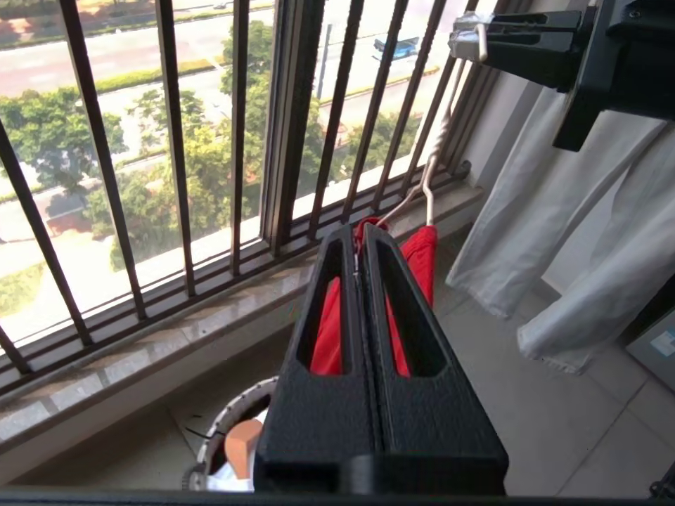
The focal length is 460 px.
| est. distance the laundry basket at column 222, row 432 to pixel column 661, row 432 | 1345 millimeters. |
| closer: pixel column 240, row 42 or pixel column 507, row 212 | Pixel column 240, row 42. |
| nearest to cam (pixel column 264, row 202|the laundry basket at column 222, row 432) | The laundry basket at column 222, row 432. |
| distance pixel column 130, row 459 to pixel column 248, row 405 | 395 millimeters. |
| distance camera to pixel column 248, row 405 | 956 millimeters. |
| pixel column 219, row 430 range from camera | 908 millimeters. |
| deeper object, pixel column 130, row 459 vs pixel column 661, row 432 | Pixel column 661, row 432. |
